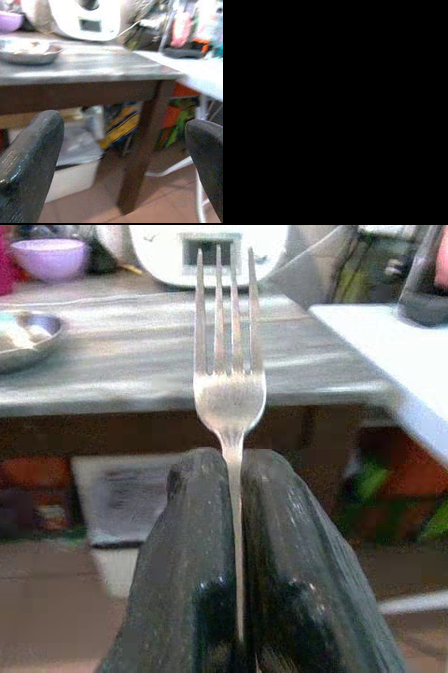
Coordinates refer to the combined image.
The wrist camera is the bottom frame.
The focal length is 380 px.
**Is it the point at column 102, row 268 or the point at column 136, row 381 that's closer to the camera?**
The point at column 136, row 381 is the nearer one.

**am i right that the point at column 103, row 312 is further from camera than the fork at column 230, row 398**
Yes.

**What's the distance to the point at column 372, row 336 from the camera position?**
55.8 cm or so.

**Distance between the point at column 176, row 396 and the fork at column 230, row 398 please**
My estimate is 26.2 cm.

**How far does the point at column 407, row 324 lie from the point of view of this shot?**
Roughly 60.8 cm from the viewpoint.

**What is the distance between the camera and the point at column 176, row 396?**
It's 37.4 cm away.

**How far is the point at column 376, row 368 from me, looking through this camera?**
I'd say 48.0 cm.

